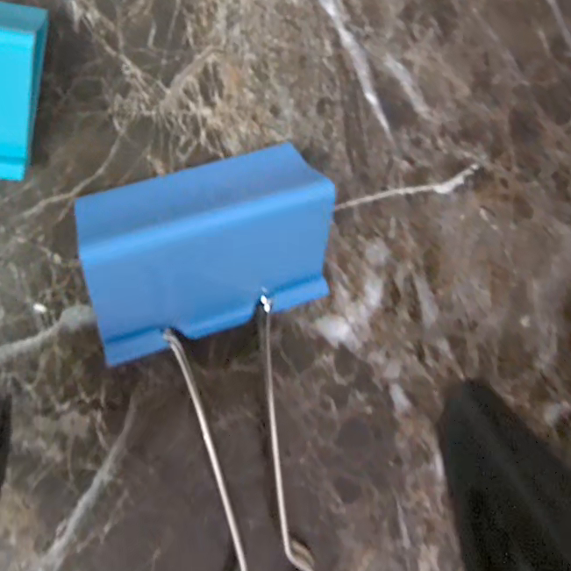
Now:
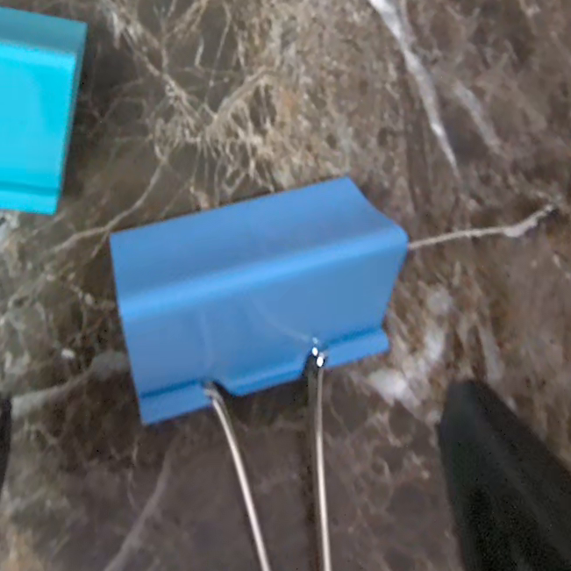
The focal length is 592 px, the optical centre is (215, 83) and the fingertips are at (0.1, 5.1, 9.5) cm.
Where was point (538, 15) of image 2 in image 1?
out of view
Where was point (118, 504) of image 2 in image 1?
[89, 443]
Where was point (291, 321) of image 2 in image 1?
[241, 272]
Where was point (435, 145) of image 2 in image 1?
[369, 112]
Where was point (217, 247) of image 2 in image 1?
[173, 208]
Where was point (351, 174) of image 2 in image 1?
[293, 140]
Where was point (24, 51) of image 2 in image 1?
out of view
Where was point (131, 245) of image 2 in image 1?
[93, 208]
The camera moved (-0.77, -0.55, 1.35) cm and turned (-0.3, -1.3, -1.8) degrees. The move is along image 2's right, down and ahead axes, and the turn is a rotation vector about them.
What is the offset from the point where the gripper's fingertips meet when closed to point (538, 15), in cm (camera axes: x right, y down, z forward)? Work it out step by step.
Same point in image 1: out of view, so can't triangulate
Depth by eye: about 13.6 cm
Right of the camera = (x - centre x) * depth / focal length = (538 - 215) * 13.6 / 592 = 7.4 cm
Down from the camera = (y - centre y) * depth / focal length = (15 - 83) * 13.6 / 592 = -1.6 cm
From the fingertips = (right, down, depth) - fingertips = (7.4, -1.6, 13.6) - (0.1, 5.1, 9.5) = (7.3, -6.7, 4.1) cm
Between the fingers? no
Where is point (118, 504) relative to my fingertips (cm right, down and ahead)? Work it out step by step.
Same point in image 1: (89, 443)
Lens distortion: small
Corrected for the turn = (89, 443) rotated by (0.3, 1.3, 1.8) degrees = (92, 433)
Disparity in y = 433 - 504 = -71 px
Pixels from centre = 433 - 83 = 350 px
Depth = (focal length * move down - pixels from centre * move ahead) / disparity = (592 * (-0.55) - 350 * 1.35) / (-71) = (-325.6 - 472.5) / (-71) = -798.1 / (-71) = 11.2 cm
Right of the camera: about -1.9 cm
Down from the camera: about 7.4 cm
From the fingertips = (right, down, depth) - fingertips = (-1.9, 7.4, 11.2) - (0.1, 5.1, 9.5) = (-2.0, 2.3, 1.7) cm
Between the fingers? no
